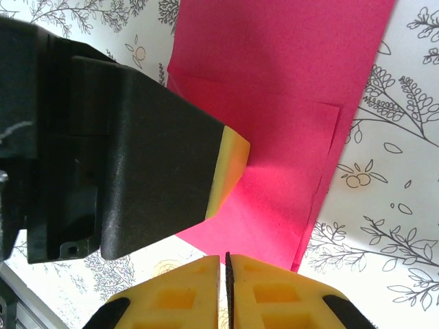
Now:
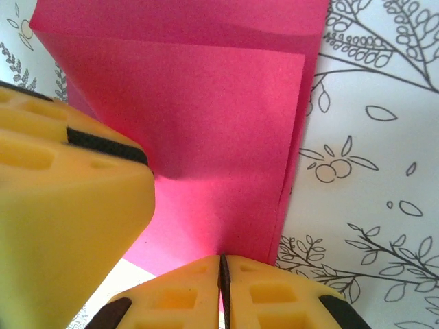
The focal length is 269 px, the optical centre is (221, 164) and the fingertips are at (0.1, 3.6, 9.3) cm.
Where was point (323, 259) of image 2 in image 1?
[343, 239]
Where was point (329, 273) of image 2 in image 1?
[346, 249]
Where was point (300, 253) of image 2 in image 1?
[327, 234]
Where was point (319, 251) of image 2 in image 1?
[342, 234]
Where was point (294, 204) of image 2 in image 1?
[329, 200]
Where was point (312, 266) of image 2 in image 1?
[335, 244]
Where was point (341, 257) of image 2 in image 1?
[356, 238]
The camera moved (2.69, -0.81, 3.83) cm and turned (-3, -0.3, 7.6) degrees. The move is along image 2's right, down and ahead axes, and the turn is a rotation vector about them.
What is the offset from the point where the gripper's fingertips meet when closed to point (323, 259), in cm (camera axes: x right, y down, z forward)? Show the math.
Match in image 1: (343, 239)
Lens distortion: small
With the camera's turn undone = (343, 239) rotated by (3, 0.3, -7.6) degrees = (351, 208)
Disparity in y = 208 − 259 = -51 px
Pixels from centre = 208 − 164 = 44 px
Depth = (focal length × move down − pixels from centre × move ahead) / disparity = (269 × (-0.81) − 44 × 3.83) / (-51) = (-217.89 − 168.52) / (-51) = -386.41 / (-51) = 7.6 cm
Right of the camera = (x − centre x) × depth / focal length = (323 − 221) × 7.6 / 269 = 2.9 cm
Down from the camera = (y − centre y) × depth / focal length = (259 − 164) × 7.6 / 269 = 2.7 cm
Offset = (right, down, depth) − fingertips = (2.9, 2.7, 7.6) − (0.1, 3.6, 9.3) = (2.8, -0.9, -1.7) cm
Between the fingers? maybe
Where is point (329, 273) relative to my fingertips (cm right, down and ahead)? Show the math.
Match in image 1: (346, 249)
Lens distortion: small
With the camera's turn undone = (346, 249) rotated by (3, 0.3, -7.6) degrees = (355, 217)
Disparity in y = 217 − 273 = -56 px
Pixels from centre = 217 − 164 = 53 px
Depth = (focal length × move down − pixels from centre × move ahead) / disparity = (269 × (-0.81) − 53 × 3.83) / (-56) = (-217.89 − 202.99) / (-56) = -420.88 / (-56) = 7.5 cm
Right of the camera = (x − centre x) × depth / focal length = (329 − 221) × 7.5 / 269 = 3.0 cm
Down from the camera = (y − centre y) × depth / focal length = (273 − 164) × 7.5 / 269 = 3.0 cm
Offset = (right, down, depth) − fingertips = (3.0, 3.0, 7.5) − (0.1, 3.6, 9.3) = (2.9, -0.6, -1.8) cm
Between the fingers? maybe
